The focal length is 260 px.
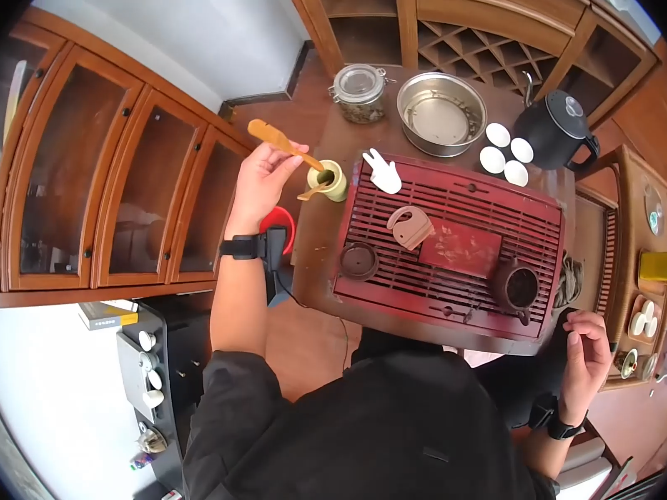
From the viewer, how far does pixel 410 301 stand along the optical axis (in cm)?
41.2

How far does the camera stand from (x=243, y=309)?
354mm

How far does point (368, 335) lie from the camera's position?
62.1 cm

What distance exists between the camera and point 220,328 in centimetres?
34.8

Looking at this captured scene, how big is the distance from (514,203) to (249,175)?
0.44 meters

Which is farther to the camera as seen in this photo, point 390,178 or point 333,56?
point 333,56

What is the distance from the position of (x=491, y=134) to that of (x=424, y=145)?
5.66 inches

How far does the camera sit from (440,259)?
402 millimetres

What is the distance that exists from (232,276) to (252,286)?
0.03 m

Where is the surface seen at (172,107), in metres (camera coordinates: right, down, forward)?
(-0.602, -0.539, 0.715)

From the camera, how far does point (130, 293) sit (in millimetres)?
801

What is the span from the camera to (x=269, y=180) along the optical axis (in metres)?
0.34

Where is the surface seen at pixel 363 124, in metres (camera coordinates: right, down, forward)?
(0.065, -0.272, 0.508)

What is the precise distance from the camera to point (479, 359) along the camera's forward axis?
3.082ft

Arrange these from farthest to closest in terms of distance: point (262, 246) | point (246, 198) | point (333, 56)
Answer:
point (333, 56) → point (262, 246) → point (246, 198)

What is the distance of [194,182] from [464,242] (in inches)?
39.50

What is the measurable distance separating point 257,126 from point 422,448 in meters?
0.42

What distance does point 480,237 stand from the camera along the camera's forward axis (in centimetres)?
38.5

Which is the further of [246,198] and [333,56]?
[333,56]

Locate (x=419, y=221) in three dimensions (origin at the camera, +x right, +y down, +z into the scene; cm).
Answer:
(14.2, -4.8, 40.9)

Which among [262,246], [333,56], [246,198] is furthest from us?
[333,56]

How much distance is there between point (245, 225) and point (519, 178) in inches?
19.04
